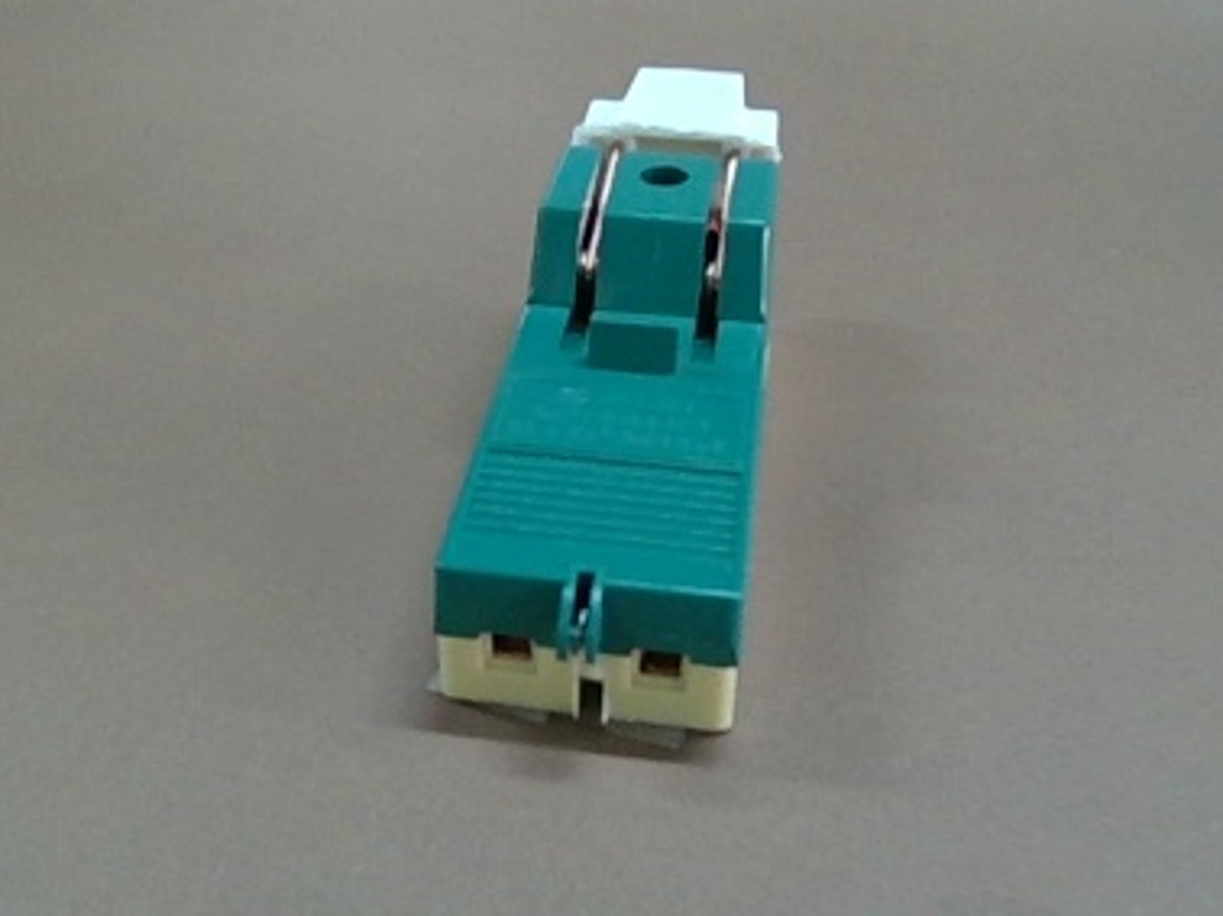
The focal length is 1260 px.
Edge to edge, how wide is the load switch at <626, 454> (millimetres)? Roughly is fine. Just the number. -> 43
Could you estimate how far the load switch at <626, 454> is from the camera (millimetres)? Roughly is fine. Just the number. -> 193
